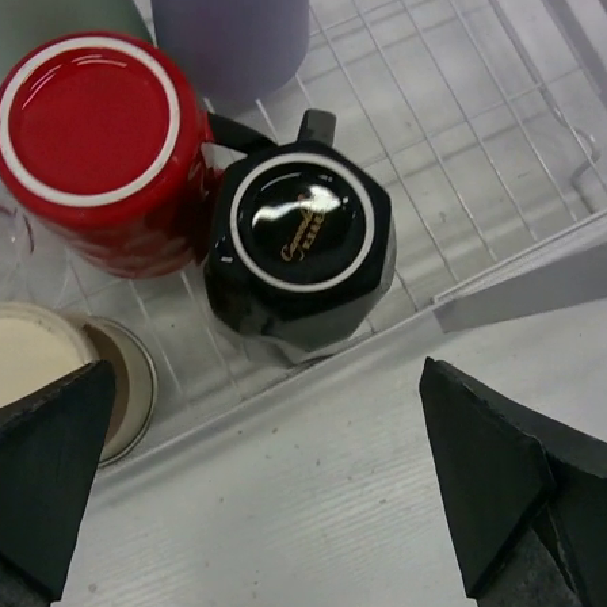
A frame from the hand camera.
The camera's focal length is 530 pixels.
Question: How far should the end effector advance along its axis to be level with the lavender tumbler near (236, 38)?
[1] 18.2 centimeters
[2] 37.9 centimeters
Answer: 1

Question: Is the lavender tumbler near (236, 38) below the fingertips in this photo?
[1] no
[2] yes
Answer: 1

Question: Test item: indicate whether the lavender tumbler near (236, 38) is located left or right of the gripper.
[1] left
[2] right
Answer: 1

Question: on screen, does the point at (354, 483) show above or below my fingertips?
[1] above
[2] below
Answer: 2

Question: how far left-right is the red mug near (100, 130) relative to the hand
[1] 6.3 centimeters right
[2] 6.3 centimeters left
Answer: 2

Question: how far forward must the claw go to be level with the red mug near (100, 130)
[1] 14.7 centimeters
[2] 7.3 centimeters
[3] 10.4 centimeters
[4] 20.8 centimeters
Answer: 3

